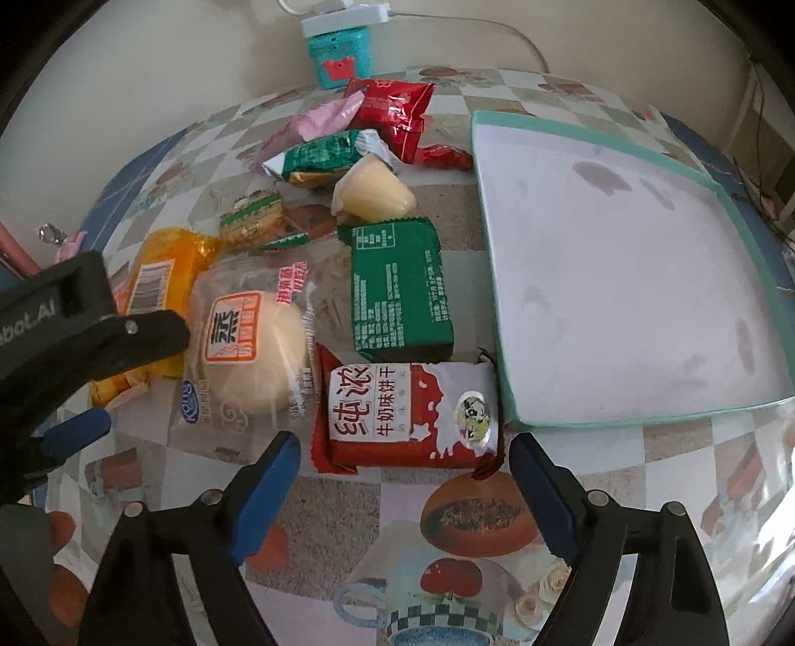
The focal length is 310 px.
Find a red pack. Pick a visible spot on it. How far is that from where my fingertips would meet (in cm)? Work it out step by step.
Where the fingertips would meet: pixel (405, 434), depth: about 12.9 cm
Red pack: pixel (379, 413), depth: about 11.3 cm
Ahead = object depth - fingertip depth = 11.3 - 12.9 = -1.6 cm
Right of the fingertips: about -1.0 cm
Down from the fingertips: about -1.3 cm
Total distance = sqrt(ahead^2 + right^2 + down^2) = sqrt((-1.6)^2 + (-1.0)^2 + (-1.3)^2) = 2.3 cm
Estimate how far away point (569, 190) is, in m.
0.178
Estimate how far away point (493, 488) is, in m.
0.120
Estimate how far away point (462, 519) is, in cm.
11.6
